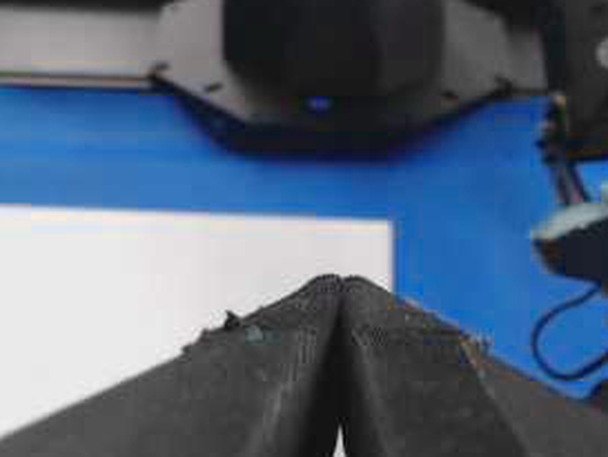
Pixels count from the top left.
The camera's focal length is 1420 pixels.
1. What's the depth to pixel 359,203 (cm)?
about 71.7 centimetres
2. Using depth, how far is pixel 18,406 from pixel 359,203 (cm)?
about 57.1 centimetres
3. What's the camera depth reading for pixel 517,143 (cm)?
about 77.8 centimetres
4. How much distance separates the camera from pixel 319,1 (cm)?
about 75.6 centimetres
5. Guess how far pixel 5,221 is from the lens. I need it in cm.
about 69.3 centimetres
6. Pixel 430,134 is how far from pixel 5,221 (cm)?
about 23.8 centimetres
